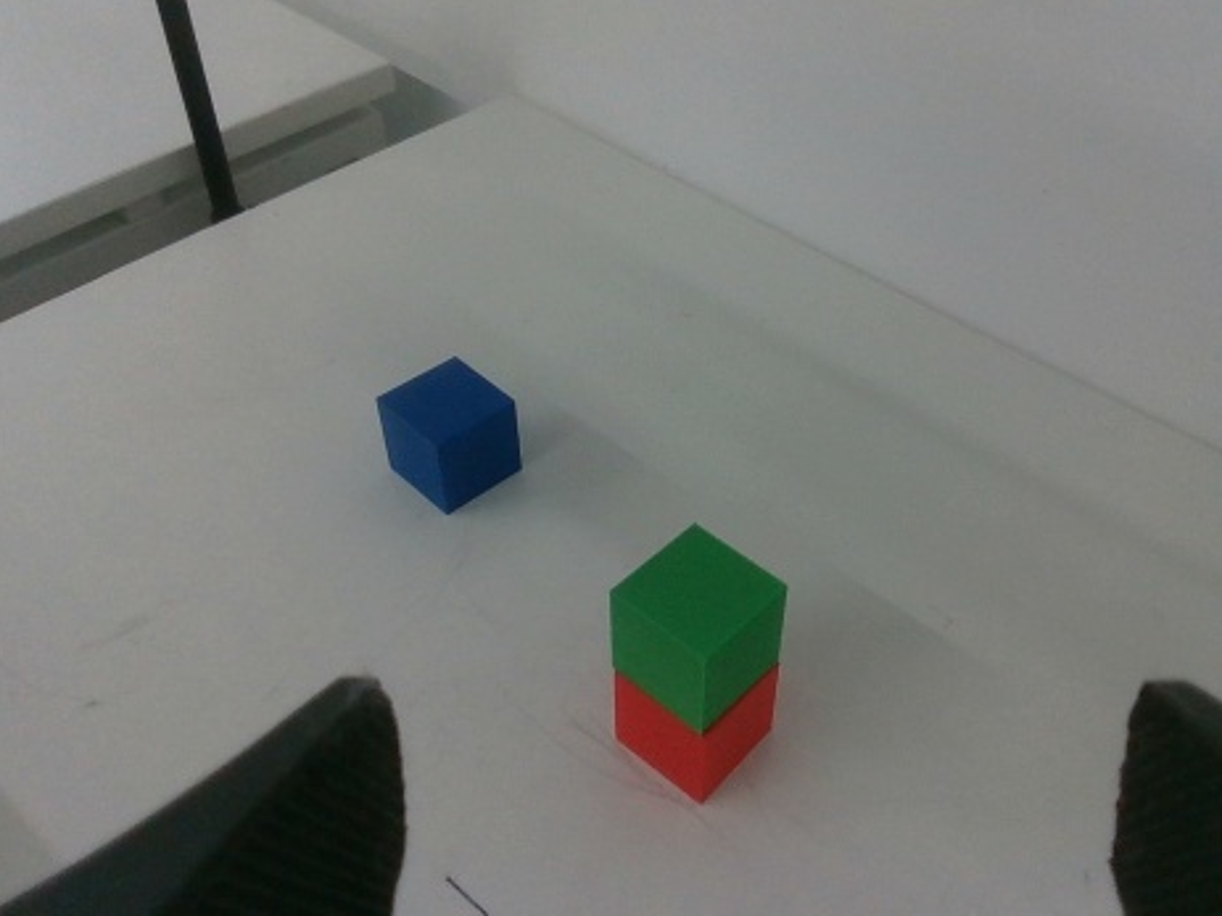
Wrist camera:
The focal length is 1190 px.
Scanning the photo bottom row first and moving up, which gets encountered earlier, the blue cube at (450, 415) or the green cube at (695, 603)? the green cube
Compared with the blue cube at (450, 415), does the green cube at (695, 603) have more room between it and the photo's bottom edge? no
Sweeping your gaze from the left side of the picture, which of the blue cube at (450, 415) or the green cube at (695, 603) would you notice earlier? the blue cube
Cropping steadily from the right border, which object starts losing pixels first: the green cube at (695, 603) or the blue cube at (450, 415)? the green cube
